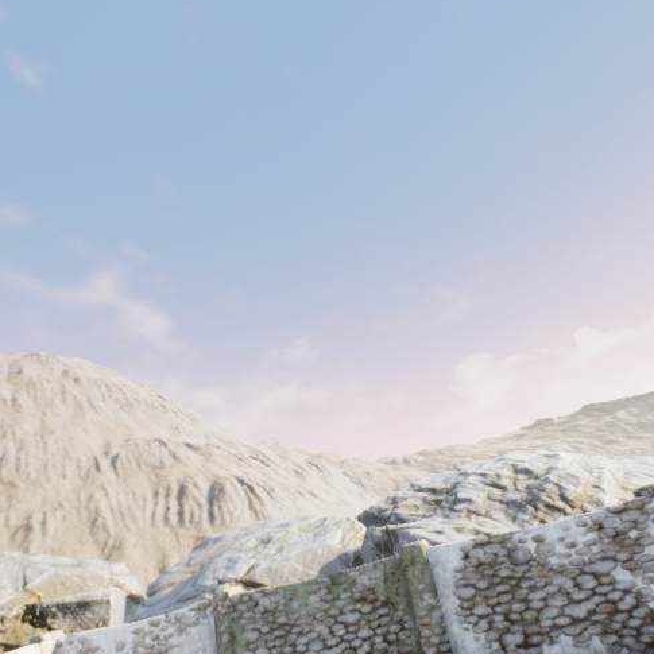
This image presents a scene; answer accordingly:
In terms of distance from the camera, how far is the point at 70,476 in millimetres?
46925

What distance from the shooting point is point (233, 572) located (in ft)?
48.5

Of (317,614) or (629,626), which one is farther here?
(317,614)

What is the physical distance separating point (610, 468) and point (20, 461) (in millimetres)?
54341

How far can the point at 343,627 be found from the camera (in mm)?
10809

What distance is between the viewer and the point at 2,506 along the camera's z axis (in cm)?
4035

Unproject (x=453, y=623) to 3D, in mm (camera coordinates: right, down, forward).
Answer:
(3118, 7309, 9639)

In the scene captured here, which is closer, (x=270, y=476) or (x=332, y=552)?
(x=332, y=552)

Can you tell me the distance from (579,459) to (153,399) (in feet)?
244

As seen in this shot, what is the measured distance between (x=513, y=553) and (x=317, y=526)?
965 cm

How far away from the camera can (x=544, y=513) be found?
15.2 metres

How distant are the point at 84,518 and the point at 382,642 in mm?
38777

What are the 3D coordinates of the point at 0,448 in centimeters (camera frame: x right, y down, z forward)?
(-3531, 1374, 4953)

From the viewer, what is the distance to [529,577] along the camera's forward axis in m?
9.28

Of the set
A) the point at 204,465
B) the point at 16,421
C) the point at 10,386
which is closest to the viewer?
the point at 204,465

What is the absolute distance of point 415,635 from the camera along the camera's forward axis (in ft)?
32.6

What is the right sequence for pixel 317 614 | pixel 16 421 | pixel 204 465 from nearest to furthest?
1. pixel 317 614
2. pixel 204 465
3. pixel 16 421

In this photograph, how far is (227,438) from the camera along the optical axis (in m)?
76.7

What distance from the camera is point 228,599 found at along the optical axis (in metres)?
12.6

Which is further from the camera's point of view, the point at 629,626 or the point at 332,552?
the point at 332,552

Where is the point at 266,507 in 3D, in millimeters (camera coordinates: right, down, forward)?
(-6067, 18883, 43461)

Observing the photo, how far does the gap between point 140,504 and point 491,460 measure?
115 ft

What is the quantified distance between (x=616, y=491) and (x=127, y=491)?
146 feet
